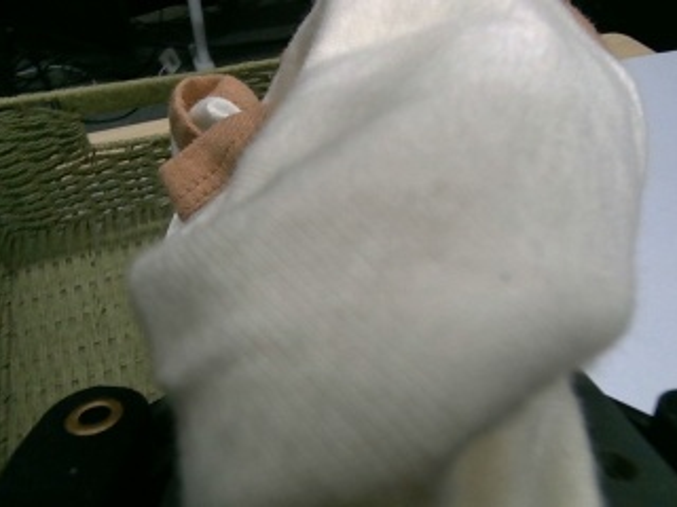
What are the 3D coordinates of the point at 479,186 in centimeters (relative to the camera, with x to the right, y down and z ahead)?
(1.9, -0.9, 6.3)

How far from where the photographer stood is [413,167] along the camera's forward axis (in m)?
0.065

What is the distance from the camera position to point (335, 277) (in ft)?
0.205

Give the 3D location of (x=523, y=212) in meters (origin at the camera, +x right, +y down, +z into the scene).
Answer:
(0.025, -0.006, 0.063)

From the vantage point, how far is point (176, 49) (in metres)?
1.668

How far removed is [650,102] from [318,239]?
62.8 cm

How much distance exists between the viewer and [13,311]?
0.315 meters

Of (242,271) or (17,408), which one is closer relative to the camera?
(242,271)

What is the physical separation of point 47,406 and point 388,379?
299mm

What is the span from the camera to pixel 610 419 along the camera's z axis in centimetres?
7.0

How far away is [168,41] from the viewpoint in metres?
1.707

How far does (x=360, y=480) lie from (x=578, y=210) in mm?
47

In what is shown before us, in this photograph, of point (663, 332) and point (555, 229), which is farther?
point (663, 332)

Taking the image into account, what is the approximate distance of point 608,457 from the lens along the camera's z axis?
0.063 m

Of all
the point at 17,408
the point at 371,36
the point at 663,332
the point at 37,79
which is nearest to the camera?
the point at 371,36

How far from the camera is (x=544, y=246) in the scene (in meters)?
0.062

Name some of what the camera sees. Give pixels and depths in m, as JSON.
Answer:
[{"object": "cloth", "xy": [411, 263], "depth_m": 0.062}]
